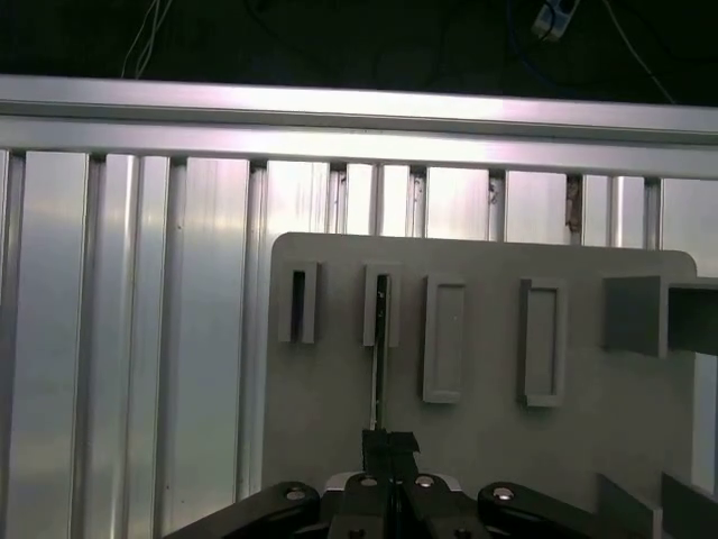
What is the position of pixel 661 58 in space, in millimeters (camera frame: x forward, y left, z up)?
(1067, -739, 527)

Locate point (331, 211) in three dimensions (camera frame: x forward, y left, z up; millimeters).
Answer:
(224, 13, 32)

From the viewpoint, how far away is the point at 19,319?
8.54 inches

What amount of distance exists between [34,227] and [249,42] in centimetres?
99.3

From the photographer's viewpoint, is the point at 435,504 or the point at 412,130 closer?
the point at 435,504

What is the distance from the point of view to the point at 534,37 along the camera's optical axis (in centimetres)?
105.9

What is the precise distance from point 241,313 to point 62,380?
9.4 cm

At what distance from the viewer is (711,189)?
0.737ft

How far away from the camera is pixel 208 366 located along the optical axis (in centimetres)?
21.8

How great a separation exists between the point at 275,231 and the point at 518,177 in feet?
0.410

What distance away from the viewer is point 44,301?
0.217 m

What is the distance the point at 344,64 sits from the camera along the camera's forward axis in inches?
41.34

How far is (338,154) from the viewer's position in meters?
0.222

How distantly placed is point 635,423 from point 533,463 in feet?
0.175

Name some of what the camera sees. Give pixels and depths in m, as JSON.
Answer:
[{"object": "gray holder", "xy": [325, 404], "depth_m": 0.211}]

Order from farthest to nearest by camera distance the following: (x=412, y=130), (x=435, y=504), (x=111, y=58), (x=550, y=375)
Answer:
(x=111, y=58)
(x=412, y=130)
(x=550, y=375)
(x=435, y=504)

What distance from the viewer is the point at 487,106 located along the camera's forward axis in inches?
8.79

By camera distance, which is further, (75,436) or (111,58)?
(111,58)
